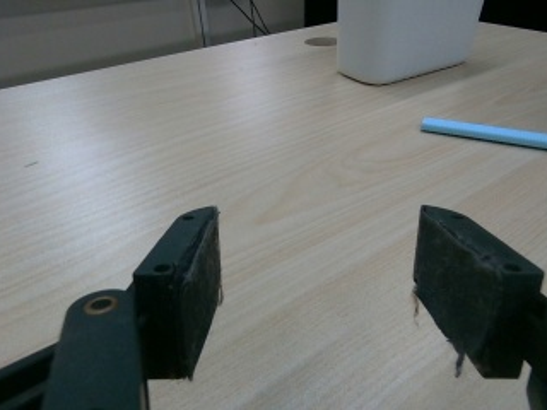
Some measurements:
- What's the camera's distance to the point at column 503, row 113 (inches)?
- About 11.5 in
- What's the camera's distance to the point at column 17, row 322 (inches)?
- About 6.1 in
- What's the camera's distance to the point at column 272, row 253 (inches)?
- About 7.0 in
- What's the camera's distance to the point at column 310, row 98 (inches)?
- About 13.1 in
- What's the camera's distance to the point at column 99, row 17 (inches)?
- About 55.1 in
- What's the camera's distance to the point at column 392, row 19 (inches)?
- About 12.2 in
